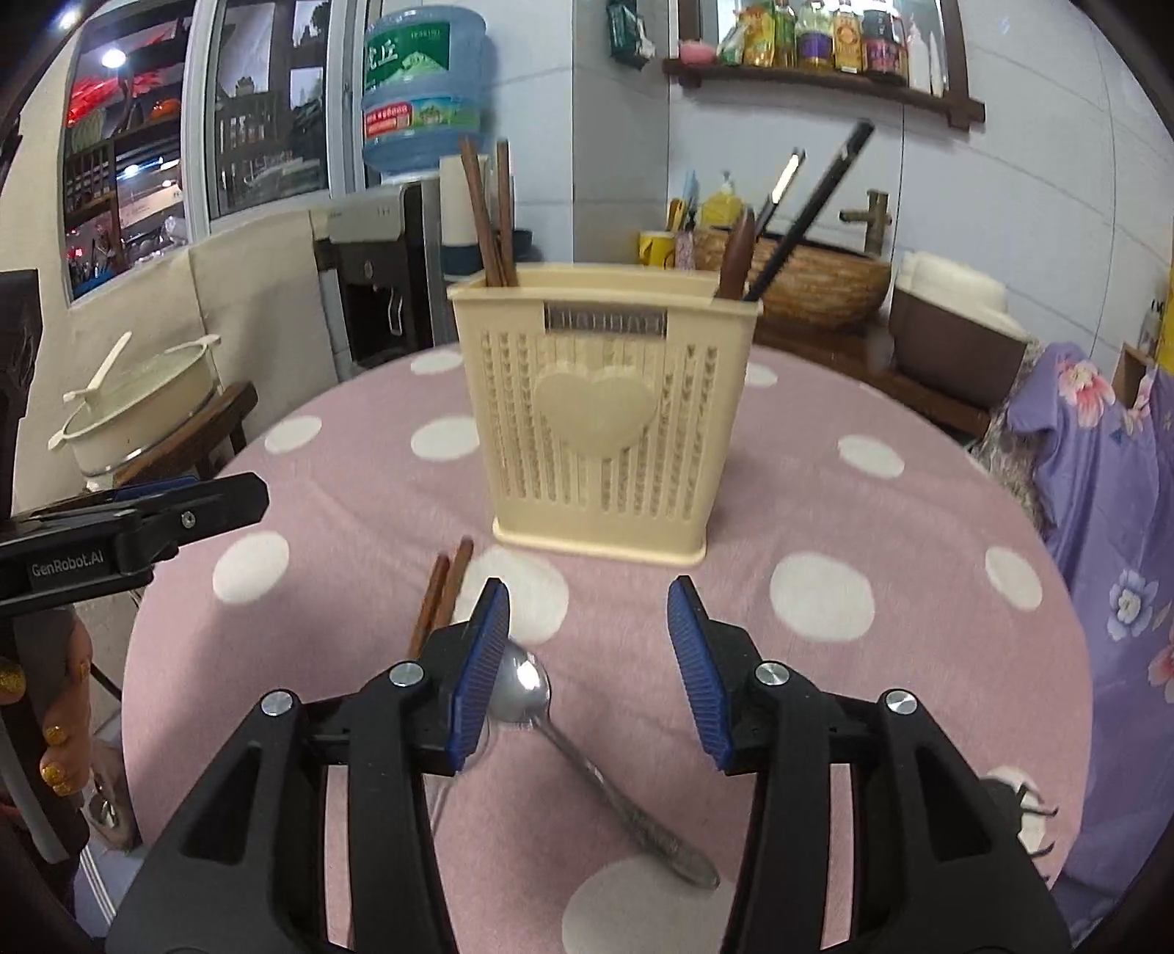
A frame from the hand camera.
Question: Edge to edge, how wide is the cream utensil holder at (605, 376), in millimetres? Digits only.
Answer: 129

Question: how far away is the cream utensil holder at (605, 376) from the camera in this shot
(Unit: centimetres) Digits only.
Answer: 19.8

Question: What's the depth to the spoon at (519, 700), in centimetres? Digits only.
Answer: 18.7

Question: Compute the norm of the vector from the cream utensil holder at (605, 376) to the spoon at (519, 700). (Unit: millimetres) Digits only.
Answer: 152

